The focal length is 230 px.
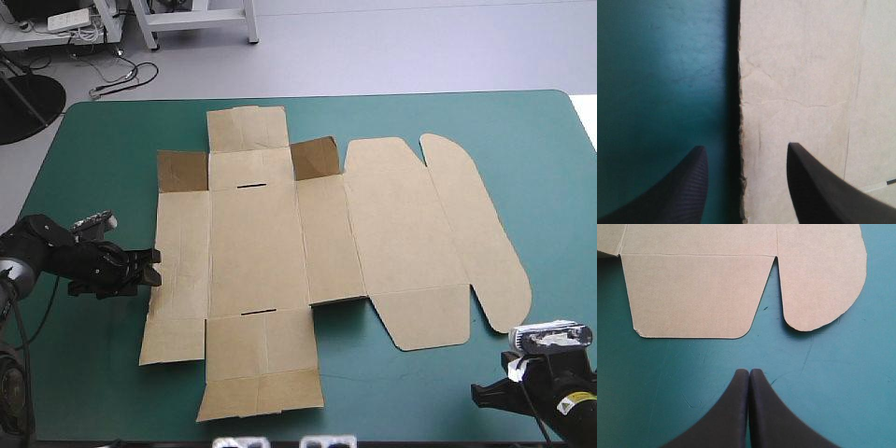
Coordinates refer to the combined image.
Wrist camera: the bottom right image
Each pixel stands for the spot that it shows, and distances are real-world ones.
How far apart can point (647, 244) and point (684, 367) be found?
0.481 feet

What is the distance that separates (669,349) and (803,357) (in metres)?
0.131

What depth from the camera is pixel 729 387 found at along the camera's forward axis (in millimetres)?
97

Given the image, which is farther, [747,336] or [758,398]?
[747,336]

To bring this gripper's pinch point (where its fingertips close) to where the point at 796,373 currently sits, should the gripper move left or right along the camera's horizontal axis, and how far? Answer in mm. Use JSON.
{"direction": "right", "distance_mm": 46}

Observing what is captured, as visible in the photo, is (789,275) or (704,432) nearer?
(704,432)

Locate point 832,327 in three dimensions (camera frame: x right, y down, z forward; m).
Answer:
(0.086, 0.003, 0.230)

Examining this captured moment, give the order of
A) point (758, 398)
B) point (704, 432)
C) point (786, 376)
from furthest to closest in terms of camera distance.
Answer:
point (786, 376), point (758, 398), point (704, 432)

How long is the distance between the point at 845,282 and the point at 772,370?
120 millimetres

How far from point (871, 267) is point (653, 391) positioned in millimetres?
255

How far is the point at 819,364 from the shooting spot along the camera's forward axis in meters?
0.219

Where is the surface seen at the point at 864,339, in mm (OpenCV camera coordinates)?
(115, 14, 225)

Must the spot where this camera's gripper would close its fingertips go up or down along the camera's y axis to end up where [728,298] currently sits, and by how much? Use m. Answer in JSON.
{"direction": "up", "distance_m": 0.060}

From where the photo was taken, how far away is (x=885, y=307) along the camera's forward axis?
0.235 m

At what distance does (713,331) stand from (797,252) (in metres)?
0.124

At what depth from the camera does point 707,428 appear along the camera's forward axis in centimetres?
6.8

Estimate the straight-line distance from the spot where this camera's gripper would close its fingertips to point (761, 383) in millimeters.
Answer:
23

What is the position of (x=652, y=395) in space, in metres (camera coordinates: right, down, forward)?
(-0.088, 0.066, 0.217)

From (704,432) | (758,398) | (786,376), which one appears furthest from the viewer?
(786,376)

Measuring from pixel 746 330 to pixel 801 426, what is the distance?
0.162 meters

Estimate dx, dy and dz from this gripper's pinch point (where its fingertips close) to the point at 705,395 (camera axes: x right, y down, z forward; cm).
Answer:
(-3.9, 3.3, 9.2)

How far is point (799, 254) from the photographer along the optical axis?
9.89 inches

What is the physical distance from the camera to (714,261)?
0.833ft

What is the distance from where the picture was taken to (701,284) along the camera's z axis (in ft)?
0.809

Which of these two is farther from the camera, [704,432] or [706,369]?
[706,369]

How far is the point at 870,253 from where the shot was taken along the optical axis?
10.05 inches

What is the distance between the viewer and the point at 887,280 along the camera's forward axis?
244 millimetres
